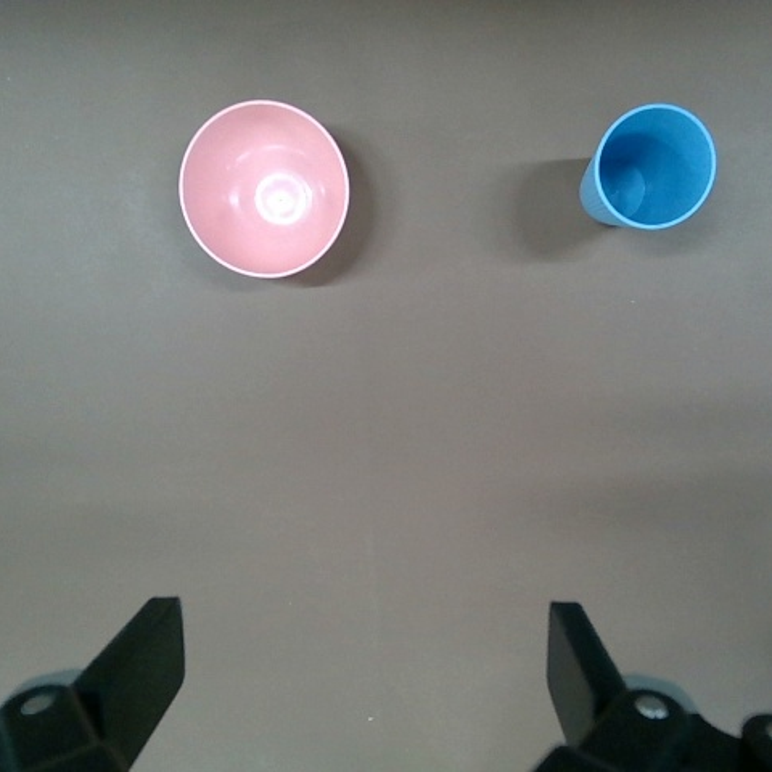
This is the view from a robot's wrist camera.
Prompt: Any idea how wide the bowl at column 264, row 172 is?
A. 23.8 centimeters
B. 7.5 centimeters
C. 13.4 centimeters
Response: C

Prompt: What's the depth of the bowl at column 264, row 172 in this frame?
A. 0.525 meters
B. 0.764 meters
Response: A

